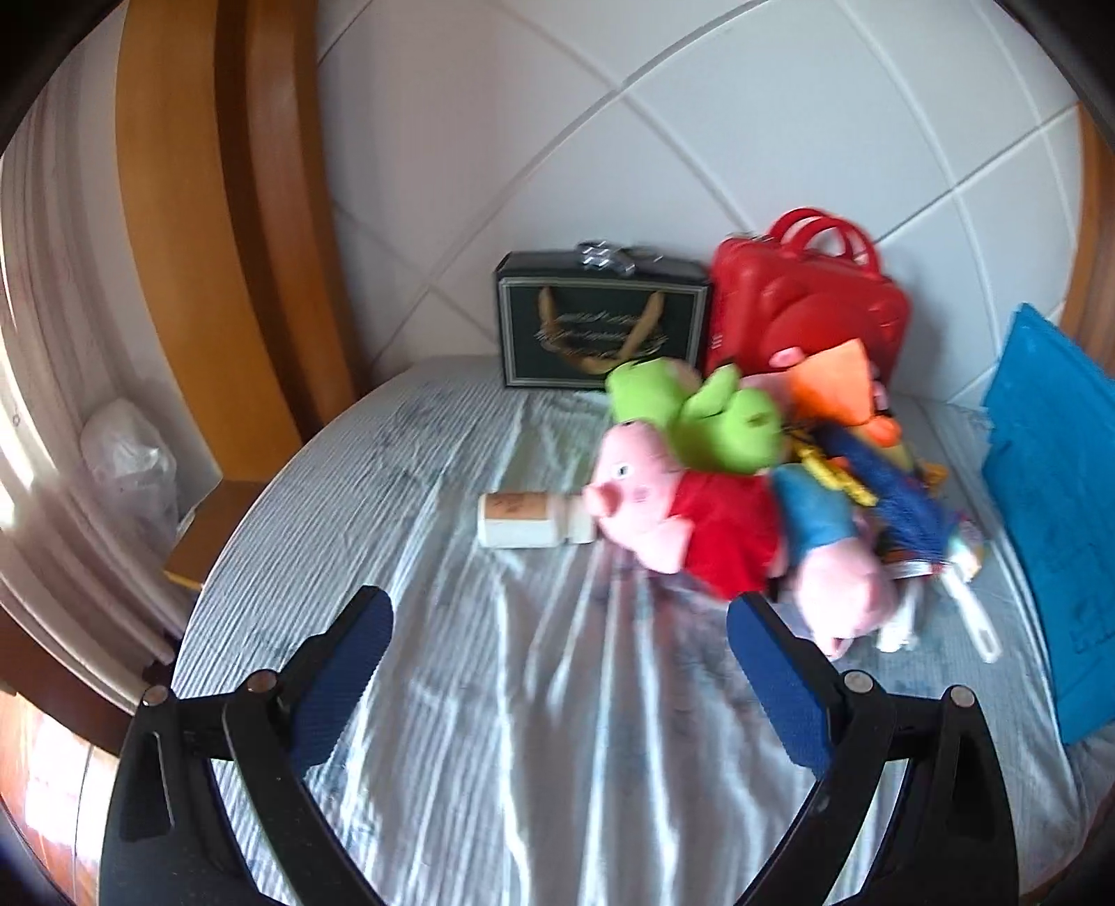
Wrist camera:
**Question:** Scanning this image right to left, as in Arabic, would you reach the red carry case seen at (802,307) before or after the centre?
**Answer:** Before

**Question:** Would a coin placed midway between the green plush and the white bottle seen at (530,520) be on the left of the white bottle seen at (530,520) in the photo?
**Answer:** No

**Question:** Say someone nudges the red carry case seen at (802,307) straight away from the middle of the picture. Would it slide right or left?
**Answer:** Right

